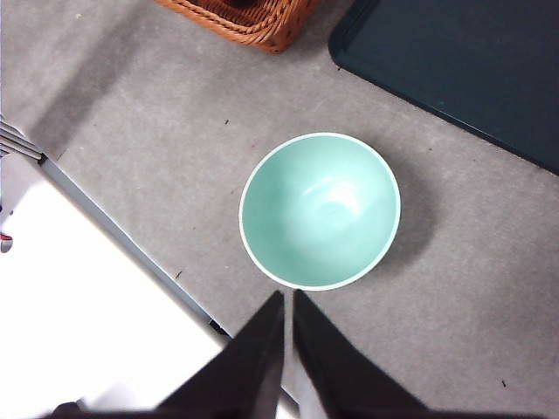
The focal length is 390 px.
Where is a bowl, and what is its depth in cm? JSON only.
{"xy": [320, 210], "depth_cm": 32.8}
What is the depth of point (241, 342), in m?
0.089
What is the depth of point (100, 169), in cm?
43.5
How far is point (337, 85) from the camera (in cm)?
37.1
